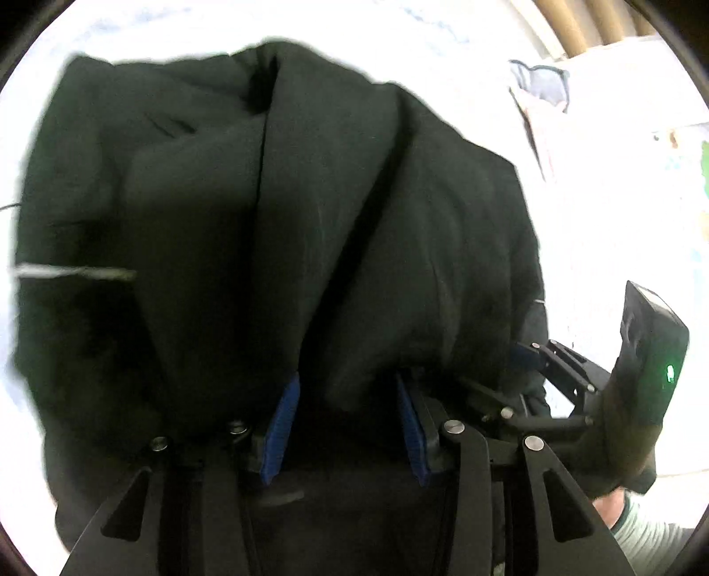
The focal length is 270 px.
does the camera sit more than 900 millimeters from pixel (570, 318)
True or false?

false

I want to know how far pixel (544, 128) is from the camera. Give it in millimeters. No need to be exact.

about 476 millimeters

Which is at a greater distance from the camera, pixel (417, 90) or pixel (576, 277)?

pixel (576, 277)

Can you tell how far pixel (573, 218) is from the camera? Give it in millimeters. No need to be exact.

about 477 millimeters

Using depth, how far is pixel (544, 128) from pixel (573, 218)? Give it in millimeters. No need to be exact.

about 262 millimeters

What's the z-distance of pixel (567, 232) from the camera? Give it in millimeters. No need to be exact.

about 489 millimeters

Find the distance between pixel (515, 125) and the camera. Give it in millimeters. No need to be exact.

about 475 millimeters

